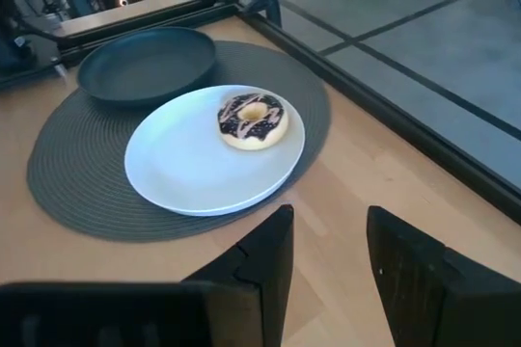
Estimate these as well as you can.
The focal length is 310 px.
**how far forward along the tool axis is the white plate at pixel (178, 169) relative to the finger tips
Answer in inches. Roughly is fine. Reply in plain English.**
Close to 9 in.

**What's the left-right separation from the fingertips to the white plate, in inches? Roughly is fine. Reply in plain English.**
Around 6 in to the left.

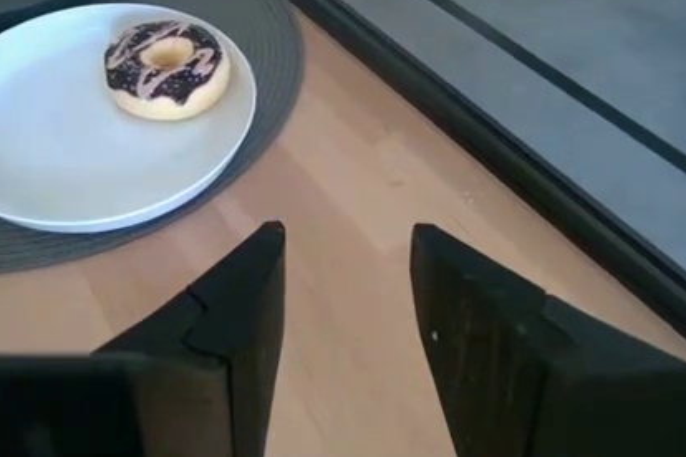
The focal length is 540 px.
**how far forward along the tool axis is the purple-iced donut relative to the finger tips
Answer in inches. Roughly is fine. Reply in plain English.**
Close to 10 in.

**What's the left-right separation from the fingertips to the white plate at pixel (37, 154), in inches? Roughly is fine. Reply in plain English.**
Around 7 in to the left.

